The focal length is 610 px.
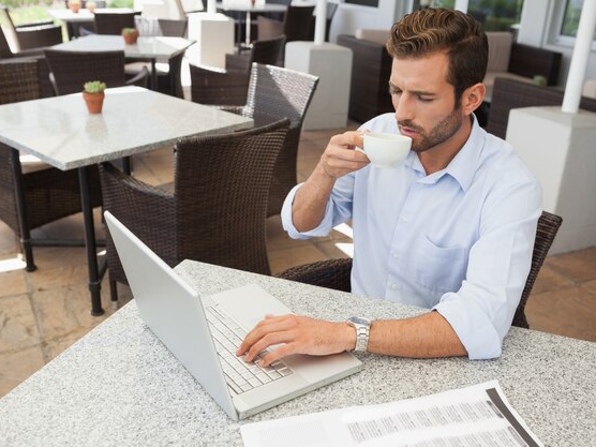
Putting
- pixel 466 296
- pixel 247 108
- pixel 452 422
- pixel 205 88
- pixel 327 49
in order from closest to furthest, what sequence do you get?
pixel 452 422 → pixel 466 296 → pixel 247 108 → pixel 205 88 → pixel 327 49

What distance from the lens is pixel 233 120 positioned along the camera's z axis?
2.78 meters

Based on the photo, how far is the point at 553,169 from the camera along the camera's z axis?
130 inches

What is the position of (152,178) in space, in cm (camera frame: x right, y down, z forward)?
(-102, -32, 431)

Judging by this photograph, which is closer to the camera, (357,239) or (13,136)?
(357,239)

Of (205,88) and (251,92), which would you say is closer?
(251,92)

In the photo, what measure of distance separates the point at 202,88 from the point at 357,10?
519 cm

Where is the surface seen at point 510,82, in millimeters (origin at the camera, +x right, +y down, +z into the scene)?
(1399, -930, 3983)

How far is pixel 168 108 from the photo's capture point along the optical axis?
9.88 ft

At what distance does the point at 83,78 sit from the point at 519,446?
361 centimetres

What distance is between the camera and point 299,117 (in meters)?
3.21

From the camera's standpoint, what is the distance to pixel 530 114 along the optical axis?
3.40 meters

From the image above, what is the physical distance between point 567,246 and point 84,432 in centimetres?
320

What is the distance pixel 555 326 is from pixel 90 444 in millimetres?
2342

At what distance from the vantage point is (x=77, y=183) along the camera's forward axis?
10.3 ft

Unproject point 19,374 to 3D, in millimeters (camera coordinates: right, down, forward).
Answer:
(-1038, 564, 2283)

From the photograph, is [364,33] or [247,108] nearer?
[247,108]

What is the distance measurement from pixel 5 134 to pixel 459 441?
216 cm

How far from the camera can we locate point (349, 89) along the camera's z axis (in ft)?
19.7

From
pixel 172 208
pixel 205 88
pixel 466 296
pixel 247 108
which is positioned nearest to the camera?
pixel 466 296

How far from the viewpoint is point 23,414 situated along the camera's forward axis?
0.95 meters

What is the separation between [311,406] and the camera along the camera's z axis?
986 mm

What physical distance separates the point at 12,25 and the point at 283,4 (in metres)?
5.26
